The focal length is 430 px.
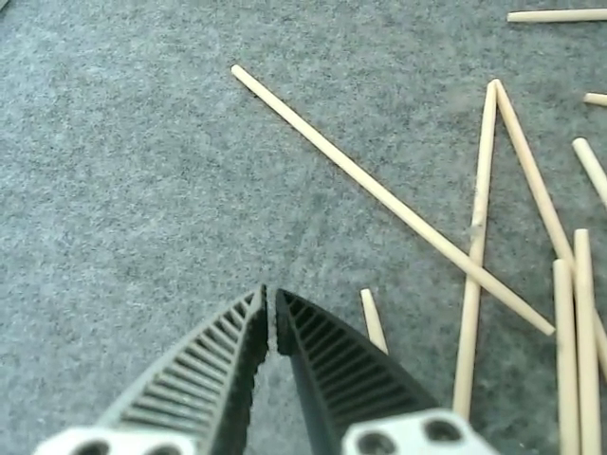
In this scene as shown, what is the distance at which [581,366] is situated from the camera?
15.2 cm

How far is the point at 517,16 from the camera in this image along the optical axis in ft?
0.76

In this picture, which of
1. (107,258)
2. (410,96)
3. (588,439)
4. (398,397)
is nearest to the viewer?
(398,397)

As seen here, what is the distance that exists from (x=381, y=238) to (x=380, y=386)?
0.10 meters

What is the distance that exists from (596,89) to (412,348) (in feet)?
0.52

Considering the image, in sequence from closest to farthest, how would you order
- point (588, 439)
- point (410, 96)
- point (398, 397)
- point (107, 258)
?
1. point (398, 397)
2. point (588, 439)
3. point (107, 258)
4. point (410, 96)

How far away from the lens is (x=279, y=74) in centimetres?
22.8

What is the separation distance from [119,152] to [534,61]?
21.6cm

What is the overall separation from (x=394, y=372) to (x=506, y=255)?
4.29 inches

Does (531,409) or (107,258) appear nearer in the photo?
(531,409)

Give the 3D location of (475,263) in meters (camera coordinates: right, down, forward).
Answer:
(0.070, 0.015, 0.172)

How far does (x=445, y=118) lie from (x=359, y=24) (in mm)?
77

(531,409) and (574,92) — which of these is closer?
(531,409)

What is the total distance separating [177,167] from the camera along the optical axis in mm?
208

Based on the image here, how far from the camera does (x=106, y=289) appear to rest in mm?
185

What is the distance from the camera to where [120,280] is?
7.33 inches

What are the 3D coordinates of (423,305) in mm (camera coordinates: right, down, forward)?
(49, 31, 172)

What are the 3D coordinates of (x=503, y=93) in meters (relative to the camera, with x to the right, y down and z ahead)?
(0.097, -0.065, 0.208)

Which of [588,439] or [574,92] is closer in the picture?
[588,439]

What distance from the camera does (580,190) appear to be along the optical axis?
0.19 m

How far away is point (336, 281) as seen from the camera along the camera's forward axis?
0.18 m

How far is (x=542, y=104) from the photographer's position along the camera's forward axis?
8.22 inches

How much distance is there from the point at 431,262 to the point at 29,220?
18.4 cm
